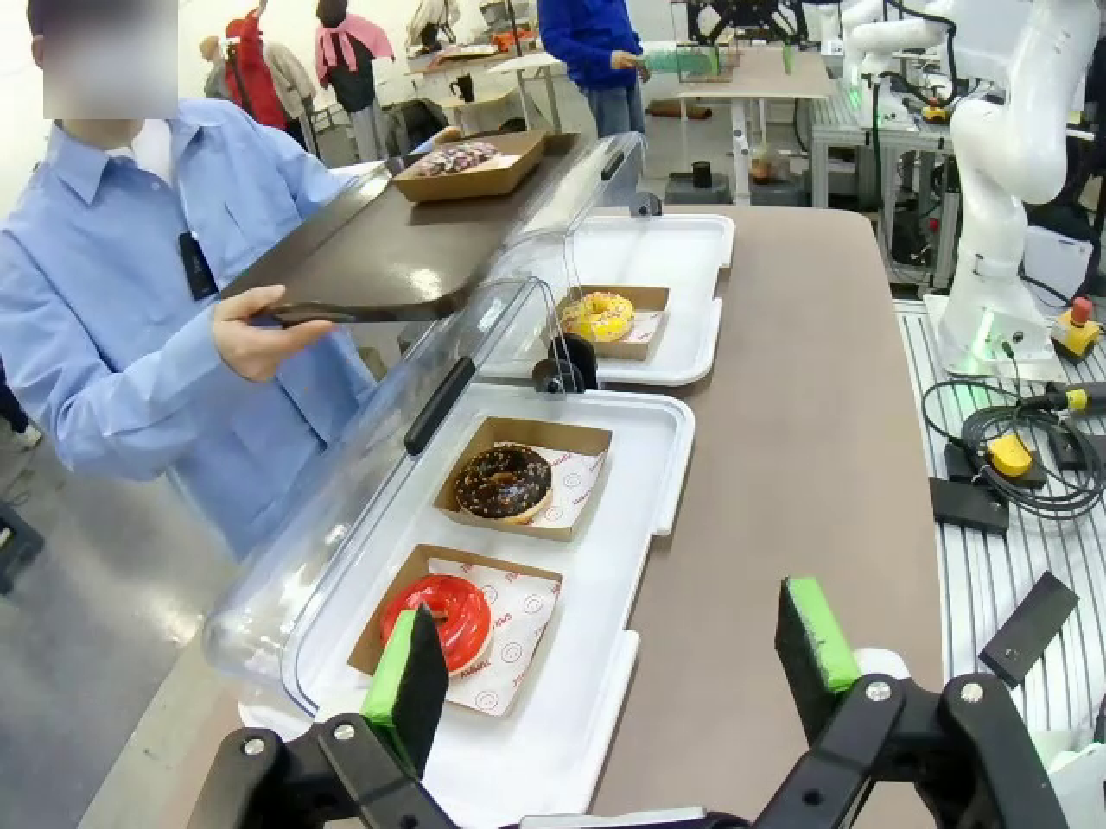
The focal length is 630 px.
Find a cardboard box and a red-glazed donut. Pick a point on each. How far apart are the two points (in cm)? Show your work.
Cardboard box: pixel (581, 441), depth ≈ 63.1 cm
Red-glazed donut: pixel (455, 600), depth ≈ 48.9 cm
Offset across the image ≈ 16.5 cm
Depth offset = 63.1 - 48.9 = 14.2 cm
Total distance = sqrt(offset across the image^2 + depth offset^2) = sqrt(16.5^2 + 14.2^2) = 21.8 cm
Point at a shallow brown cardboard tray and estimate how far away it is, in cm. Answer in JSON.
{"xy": [412, 574], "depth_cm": 53.0}
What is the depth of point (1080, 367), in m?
0.785
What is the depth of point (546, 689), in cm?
44.8
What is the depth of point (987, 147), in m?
0.661
